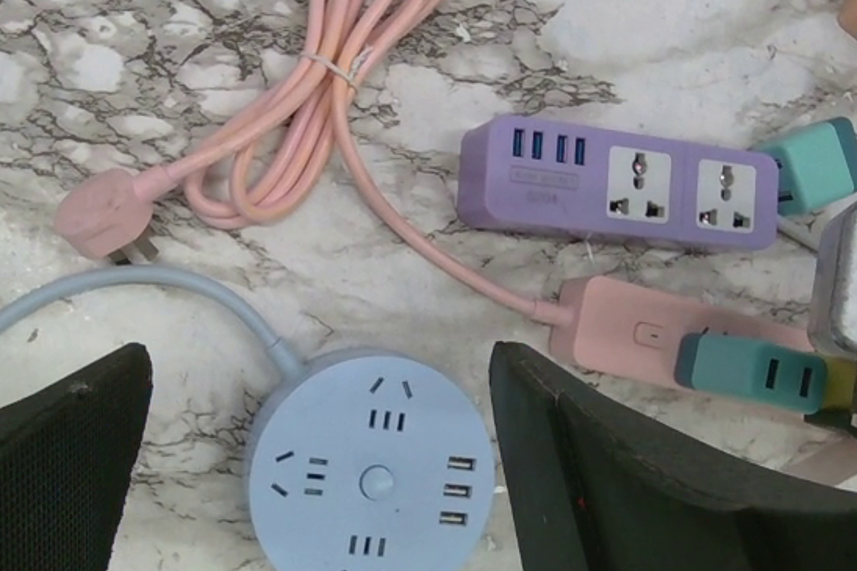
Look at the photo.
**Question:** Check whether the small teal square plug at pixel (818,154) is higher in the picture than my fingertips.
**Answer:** Yes.

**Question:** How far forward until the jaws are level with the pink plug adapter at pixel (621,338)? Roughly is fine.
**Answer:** Around 97 mm to go.

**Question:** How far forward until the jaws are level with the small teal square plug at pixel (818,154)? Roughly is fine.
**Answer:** Around 187 mm to go.

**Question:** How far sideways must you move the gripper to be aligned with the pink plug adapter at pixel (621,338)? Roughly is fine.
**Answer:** Close to 134 mm right.

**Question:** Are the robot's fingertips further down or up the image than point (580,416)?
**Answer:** In the image, the robot's fingertips appear further up.

